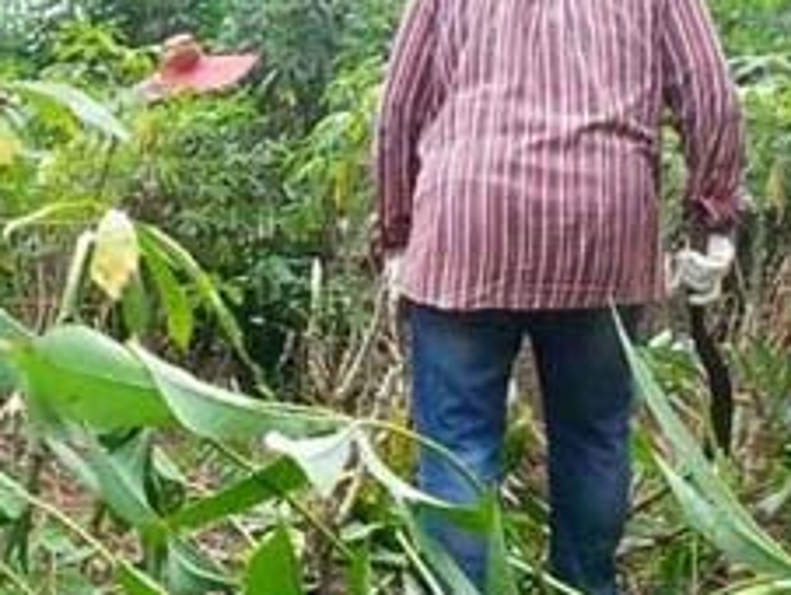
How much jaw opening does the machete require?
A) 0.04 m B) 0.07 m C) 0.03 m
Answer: A)
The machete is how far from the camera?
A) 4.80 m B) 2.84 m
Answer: A)
